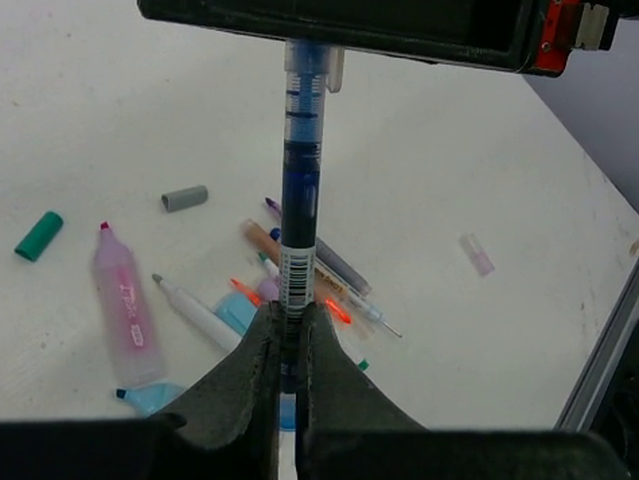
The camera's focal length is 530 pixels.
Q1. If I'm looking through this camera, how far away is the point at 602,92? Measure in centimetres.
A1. 64.2cm.

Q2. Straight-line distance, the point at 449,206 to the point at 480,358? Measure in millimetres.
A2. 142mm.

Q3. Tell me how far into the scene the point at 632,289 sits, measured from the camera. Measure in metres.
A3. 0.569m.

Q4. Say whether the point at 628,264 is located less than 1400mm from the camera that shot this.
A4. Yes.

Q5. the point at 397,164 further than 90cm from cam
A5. No.

